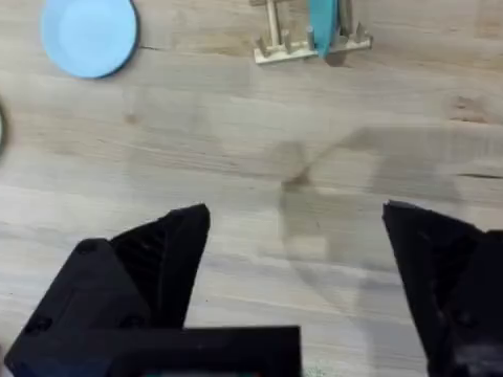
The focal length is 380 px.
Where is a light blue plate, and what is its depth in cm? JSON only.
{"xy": [90, 26], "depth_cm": 44.4}
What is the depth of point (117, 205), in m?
0.459
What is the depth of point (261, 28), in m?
0.435
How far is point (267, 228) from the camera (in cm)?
44.7
